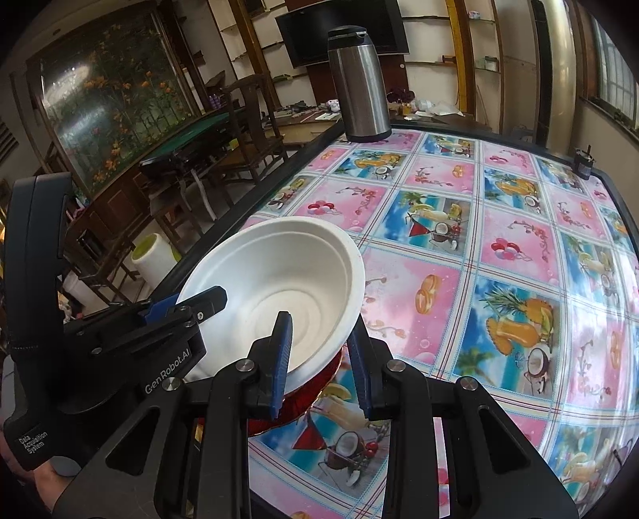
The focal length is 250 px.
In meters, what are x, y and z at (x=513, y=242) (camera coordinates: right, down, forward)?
(0.270, -0.026, 0.258)

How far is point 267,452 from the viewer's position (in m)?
0.18

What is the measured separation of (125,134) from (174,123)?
2.317 feet

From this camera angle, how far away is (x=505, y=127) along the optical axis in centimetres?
141.9

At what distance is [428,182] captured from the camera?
0.39 m

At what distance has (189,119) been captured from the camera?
2553mm

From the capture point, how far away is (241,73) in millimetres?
2282

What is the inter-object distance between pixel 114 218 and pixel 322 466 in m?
2.95

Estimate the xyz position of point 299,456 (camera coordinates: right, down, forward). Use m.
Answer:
(-0.016, 0.178, 0.173)

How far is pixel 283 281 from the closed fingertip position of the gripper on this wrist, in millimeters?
61

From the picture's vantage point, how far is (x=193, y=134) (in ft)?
4.72

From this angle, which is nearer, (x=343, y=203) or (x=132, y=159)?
(x=343, y=203)

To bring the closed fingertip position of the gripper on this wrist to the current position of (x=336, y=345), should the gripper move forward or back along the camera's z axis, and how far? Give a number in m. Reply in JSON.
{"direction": "back", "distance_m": 0.027}

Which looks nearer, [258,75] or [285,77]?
[258,75]

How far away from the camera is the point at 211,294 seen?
0.15m

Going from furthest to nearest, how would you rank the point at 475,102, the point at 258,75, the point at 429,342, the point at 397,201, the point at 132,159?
the point at 132,159 → the point at 475,102 → the point at 258,75 → the point at 397,201 → the point at 429,342

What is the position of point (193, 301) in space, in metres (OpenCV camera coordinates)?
(-0.077, 0.025, 0.138)

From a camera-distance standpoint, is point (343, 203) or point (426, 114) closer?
point (343, 203)

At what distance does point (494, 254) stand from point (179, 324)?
335mm

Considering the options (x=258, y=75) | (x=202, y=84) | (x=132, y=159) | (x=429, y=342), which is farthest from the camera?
(x=202, y=84)

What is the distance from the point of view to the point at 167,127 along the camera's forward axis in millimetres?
2342

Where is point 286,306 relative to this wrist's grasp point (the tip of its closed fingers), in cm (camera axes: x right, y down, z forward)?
(-2.2, -0.5, 3.9)

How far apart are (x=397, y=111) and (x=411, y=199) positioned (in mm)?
1819

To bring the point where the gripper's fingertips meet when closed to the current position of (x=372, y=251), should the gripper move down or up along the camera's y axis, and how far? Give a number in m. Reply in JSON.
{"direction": "up", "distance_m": 0.049}

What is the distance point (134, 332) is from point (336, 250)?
0.12m

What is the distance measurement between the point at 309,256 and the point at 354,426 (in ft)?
0.51

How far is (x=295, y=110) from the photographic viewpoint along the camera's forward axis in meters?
2.46
